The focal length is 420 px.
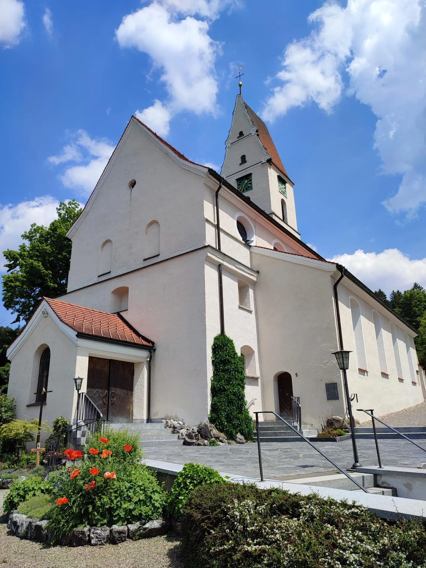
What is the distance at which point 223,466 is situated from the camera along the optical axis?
25.4 feet

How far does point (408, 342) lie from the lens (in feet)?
97.0

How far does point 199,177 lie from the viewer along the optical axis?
16844 millimetres

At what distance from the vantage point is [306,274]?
17.3 m

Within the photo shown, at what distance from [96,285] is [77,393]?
8.35m

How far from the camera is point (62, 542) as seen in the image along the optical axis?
17.9 feet

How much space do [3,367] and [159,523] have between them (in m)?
21.4

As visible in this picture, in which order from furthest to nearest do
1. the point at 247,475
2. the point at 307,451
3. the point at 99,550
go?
1. the point at 307,451
2. the point at 247,475
3. the point at 99,550

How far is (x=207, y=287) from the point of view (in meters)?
15.4

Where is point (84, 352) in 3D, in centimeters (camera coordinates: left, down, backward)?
(398, 213, -1283)

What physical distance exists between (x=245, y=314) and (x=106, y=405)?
669cm

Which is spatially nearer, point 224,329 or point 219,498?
point 219,498

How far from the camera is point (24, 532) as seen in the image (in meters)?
5.98

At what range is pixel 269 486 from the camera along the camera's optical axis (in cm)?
507

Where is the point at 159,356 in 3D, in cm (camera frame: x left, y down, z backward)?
(204, 276, -1585)

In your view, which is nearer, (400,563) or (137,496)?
(400,563)

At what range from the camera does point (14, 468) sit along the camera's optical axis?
1051 centimetres

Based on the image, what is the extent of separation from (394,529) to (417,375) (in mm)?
30690

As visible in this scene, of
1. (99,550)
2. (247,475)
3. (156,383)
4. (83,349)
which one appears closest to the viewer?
(99,550)

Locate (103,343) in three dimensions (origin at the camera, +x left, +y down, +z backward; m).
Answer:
(3.59, 1.95, -13.58)

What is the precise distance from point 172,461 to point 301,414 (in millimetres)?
8787

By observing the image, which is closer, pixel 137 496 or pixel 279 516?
pixel 279 516

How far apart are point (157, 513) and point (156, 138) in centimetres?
1684
